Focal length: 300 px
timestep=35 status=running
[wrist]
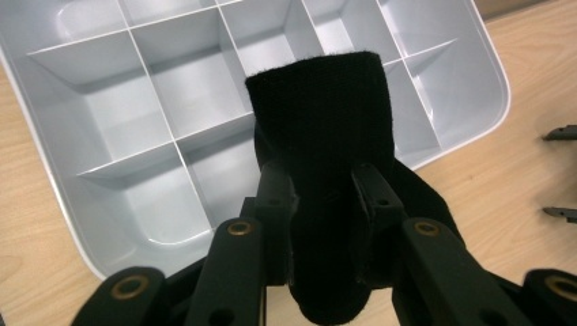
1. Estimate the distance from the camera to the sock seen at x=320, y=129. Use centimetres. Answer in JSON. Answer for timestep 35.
{"value_cm": 8.8}
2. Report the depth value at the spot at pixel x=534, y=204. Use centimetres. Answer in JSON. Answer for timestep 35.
{"value_cm": 32.2}
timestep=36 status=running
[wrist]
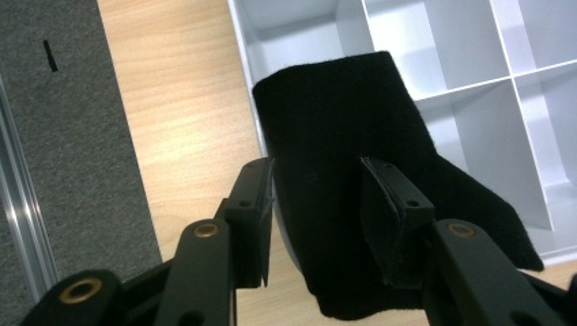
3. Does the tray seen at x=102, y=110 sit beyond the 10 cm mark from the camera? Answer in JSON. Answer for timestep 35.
{"value": true}
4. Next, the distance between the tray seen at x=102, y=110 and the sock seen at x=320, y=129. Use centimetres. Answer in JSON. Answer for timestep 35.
{"value_cm": 21.3}
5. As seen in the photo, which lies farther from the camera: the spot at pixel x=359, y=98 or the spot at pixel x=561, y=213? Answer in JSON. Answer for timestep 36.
{"value": "spot at pixel x=561, y=213"}
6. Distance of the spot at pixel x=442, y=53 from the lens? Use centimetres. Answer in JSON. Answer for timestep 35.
{"value_cm": 26.7}
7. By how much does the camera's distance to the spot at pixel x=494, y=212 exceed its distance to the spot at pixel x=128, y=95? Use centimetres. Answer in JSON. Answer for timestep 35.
{"value_cm": 7.3}
